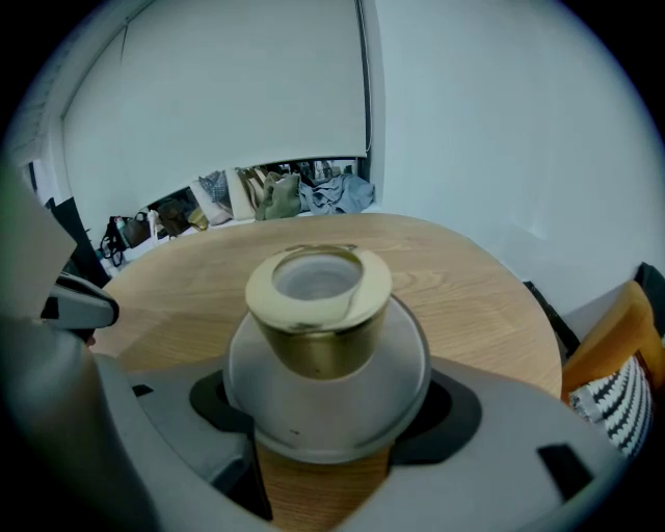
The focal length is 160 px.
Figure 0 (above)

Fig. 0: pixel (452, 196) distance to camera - 0.60 m
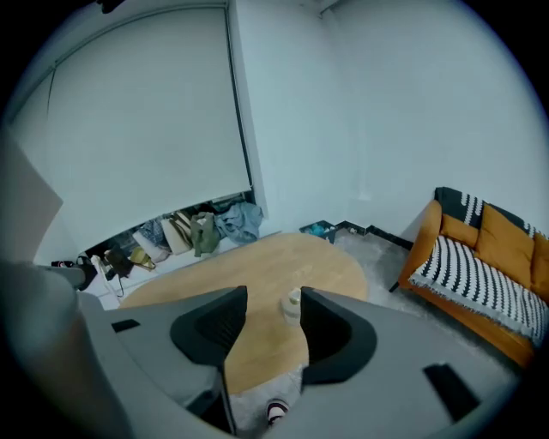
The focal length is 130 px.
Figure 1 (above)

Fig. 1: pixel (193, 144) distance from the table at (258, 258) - 0.86 m
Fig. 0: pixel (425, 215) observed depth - 0.66 m
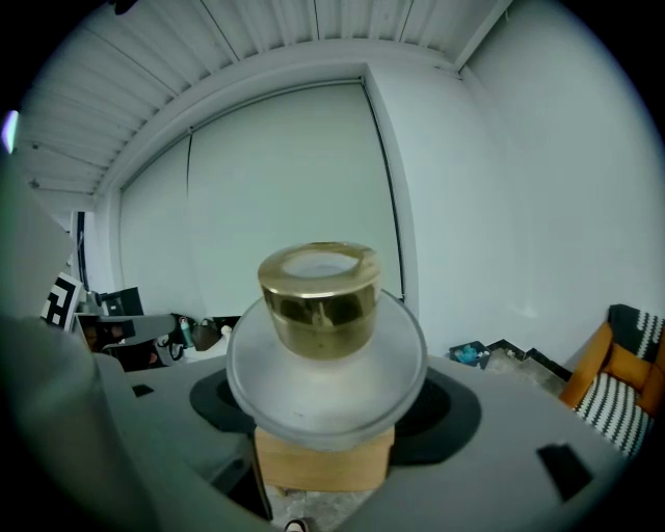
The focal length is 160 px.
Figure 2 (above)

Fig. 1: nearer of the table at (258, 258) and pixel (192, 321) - pixel (192, 321)
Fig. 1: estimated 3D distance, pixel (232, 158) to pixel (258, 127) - 0.30 m
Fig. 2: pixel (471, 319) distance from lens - 0.89 m
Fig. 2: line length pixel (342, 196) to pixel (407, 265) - 0.66 m
